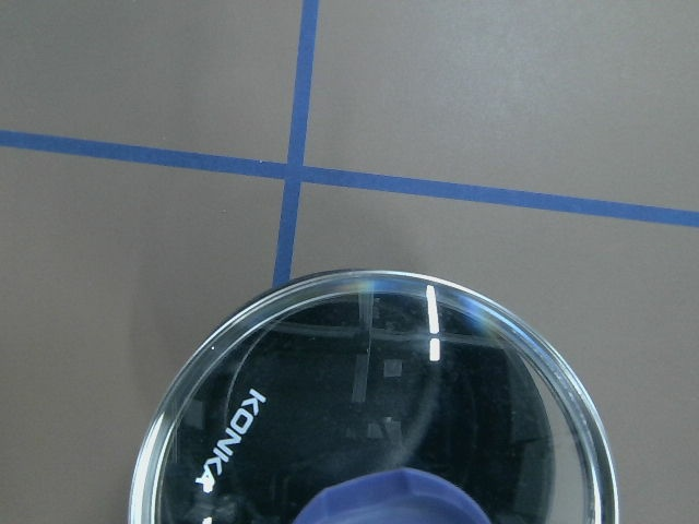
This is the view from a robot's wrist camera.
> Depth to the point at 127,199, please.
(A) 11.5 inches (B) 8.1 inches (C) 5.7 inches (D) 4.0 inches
A
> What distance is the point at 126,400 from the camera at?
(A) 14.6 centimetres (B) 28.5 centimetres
B
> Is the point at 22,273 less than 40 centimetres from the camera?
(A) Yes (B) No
A
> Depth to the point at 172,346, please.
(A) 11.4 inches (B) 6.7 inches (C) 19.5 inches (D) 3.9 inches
A
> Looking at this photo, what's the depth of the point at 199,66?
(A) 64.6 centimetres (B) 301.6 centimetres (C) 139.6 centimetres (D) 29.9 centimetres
D
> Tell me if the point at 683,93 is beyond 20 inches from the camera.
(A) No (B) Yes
A
